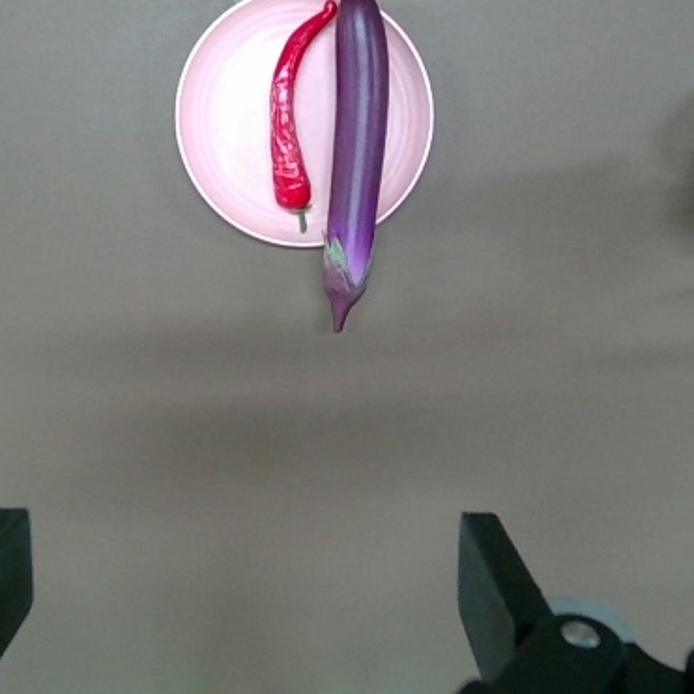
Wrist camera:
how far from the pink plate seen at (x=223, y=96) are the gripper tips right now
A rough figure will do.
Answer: approx. 44 centimeters
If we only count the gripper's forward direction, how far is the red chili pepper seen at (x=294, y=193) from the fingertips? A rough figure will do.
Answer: approx. 40 centimeters
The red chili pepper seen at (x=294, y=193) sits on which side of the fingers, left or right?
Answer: right
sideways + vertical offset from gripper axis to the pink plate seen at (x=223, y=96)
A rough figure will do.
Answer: 4 centimeters left, then 15 centimeters up
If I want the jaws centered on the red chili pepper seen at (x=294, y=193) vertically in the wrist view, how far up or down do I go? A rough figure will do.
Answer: 7 centimeters up
